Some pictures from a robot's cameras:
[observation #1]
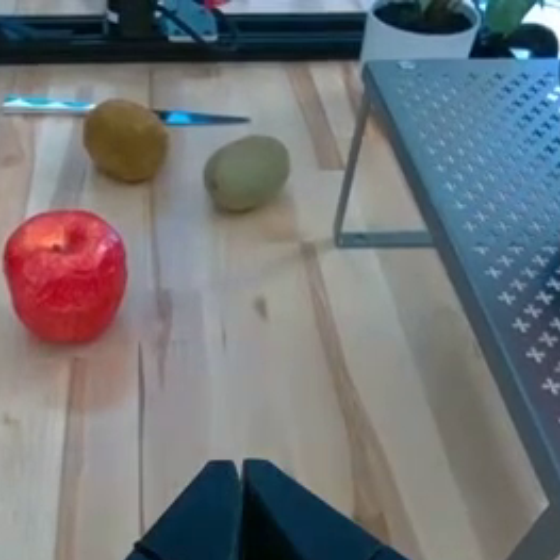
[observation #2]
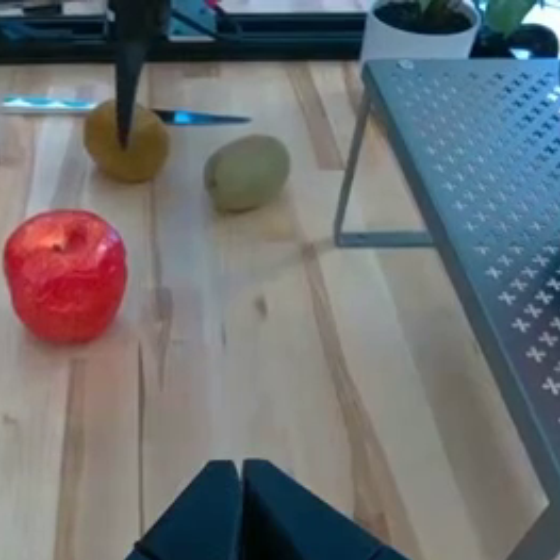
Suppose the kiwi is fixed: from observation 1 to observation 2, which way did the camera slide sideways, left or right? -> left
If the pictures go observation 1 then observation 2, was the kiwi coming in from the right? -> no
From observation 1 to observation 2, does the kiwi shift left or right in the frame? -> right
